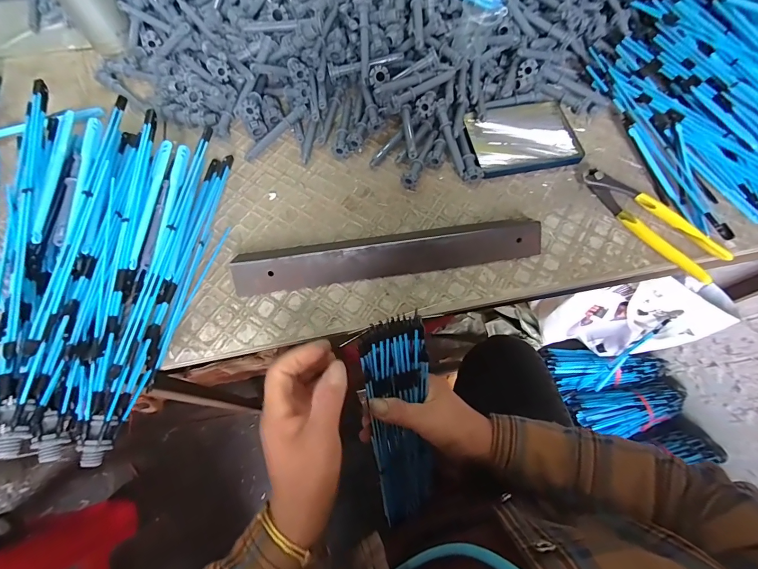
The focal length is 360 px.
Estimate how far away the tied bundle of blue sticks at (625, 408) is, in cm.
88.1
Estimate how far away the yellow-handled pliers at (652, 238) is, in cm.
39.6
